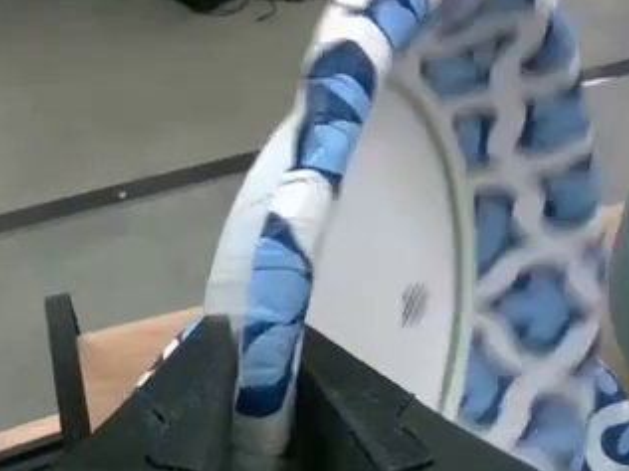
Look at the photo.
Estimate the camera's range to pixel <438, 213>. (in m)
roughly 0.19 meters
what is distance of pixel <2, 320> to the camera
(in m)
roughly 1.48 meters
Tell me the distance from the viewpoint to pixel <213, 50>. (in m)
roughly 2.33 meters
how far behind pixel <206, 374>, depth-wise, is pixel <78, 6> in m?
roughly 2.43 meters
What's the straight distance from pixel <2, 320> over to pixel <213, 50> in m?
roughly 1.29 meters
